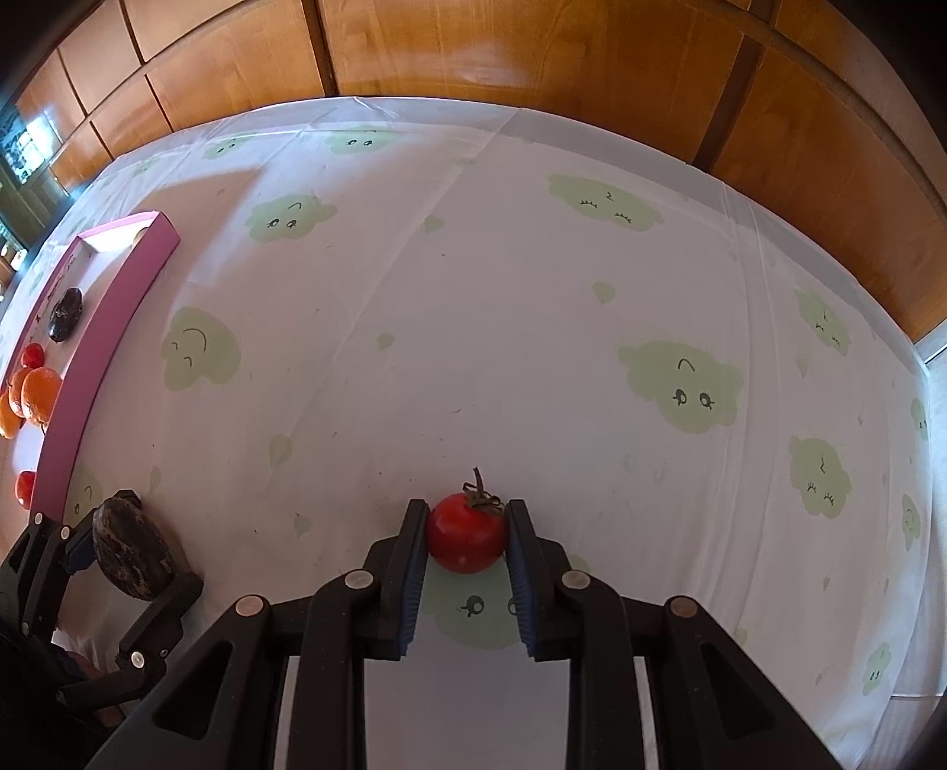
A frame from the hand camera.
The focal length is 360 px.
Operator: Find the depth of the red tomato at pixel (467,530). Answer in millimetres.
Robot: about 105 mm
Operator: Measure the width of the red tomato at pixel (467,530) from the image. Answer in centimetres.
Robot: about 2.8 cm
